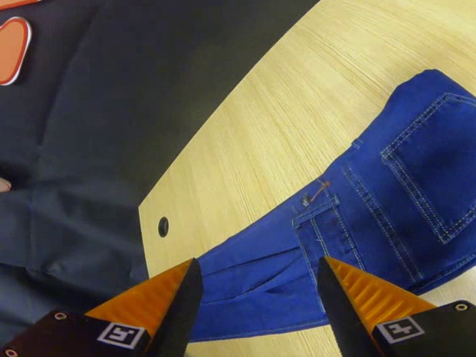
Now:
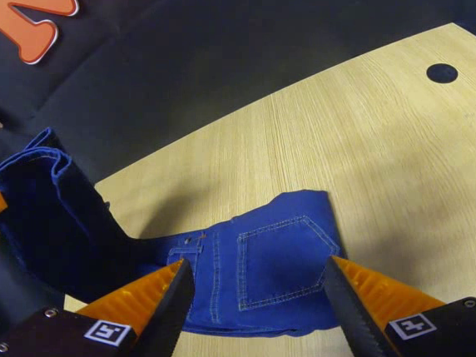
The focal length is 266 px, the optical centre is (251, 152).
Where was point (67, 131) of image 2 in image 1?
[82, 154]
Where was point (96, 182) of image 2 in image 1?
[138, 204]
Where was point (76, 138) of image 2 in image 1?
[95, 160]
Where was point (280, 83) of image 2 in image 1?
[302, 9]
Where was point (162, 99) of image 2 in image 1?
[184, 66]
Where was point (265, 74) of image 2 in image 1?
[285, 3]
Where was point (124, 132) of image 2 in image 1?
[151, 127]
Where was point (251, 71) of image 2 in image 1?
[271, 3]
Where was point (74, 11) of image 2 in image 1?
out of view
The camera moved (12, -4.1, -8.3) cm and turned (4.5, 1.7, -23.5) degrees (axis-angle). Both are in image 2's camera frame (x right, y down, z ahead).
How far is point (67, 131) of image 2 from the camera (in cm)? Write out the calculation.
In image 1: (82, 154)
Lens distortion: too large to triangulate
Depth by eye ≈ 53.6 cm
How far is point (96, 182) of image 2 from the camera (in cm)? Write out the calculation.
In image 1: (138, 204)
Lens distortion: too large to triangulate
Depth by eye ≈ 75.2 cm
